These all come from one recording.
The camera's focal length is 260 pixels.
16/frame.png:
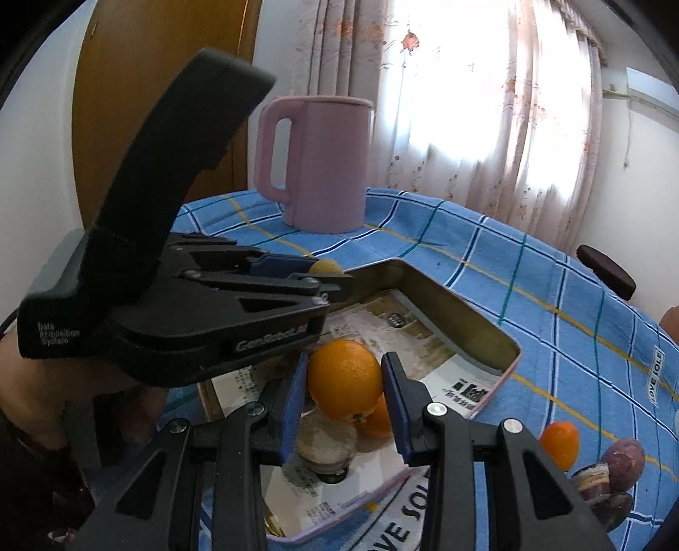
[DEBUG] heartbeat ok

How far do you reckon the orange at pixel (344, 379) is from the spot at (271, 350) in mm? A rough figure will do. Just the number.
35
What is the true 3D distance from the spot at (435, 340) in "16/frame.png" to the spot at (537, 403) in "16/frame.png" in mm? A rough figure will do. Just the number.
115
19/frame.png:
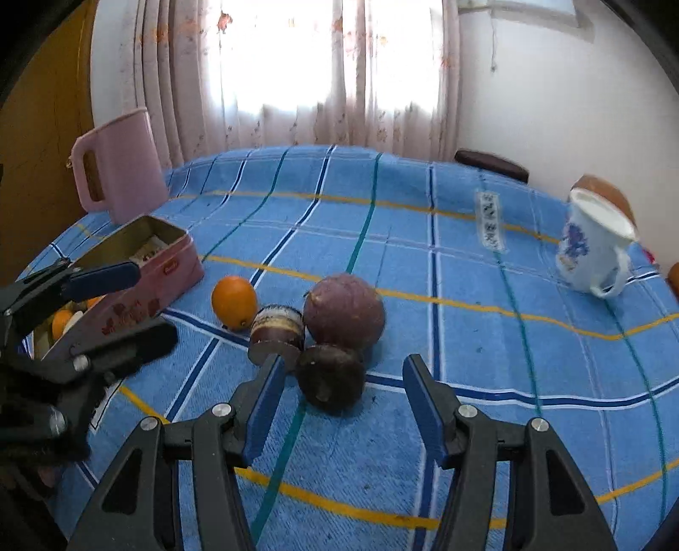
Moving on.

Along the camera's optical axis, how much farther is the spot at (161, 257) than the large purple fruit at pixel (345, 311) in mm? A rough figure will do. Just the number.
42
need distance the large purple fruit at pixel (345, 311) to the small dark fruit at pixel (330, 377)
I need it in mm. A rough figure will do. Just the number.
36
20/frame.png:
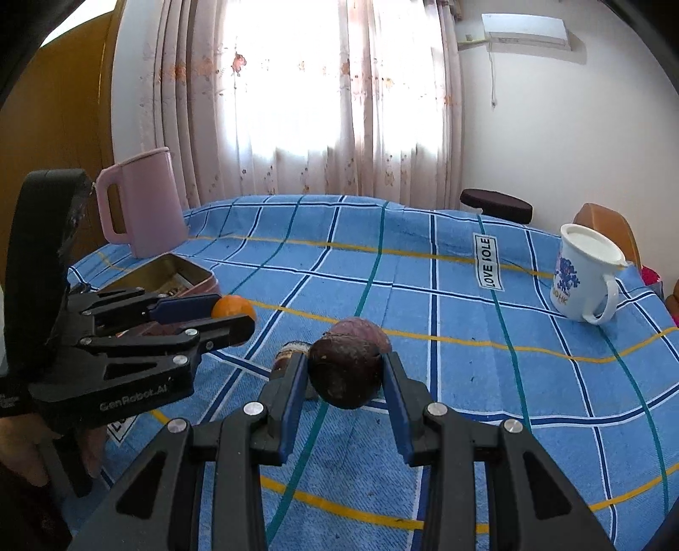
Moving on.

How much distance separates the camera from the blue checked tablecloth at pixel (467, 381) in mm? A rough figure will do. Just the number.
174
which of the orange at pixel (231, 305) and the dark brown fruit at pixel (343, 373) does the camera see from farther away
orange
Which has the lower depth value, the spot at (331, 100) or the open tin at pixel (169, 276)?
open tin at pixel (169, 276)
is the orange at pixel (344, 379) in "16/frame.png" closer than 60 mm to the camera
no
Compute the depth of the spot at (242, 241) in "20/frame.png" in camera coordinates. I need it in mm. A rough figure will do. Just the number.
426
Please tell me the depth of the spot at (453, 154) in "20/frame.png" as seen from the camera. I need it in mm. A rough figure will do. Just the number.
1927
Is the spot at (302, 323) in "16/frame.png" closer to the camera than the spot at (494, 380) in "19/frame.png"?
yes
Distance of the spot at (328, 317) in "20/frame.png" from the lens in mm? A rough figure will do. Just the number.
254
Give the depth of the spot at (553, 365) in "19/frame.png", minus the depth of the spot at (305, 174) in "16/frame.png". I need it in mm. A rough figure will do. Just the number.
-209
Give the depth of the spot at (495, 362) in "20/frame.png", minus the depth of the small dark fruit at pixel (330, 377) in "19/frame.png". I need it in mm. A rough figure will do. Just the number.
64
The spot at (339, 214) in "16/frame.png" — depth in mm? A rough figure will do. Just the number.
385
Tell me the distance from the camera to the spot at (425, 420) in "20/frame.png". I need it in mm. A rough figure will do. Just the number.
70
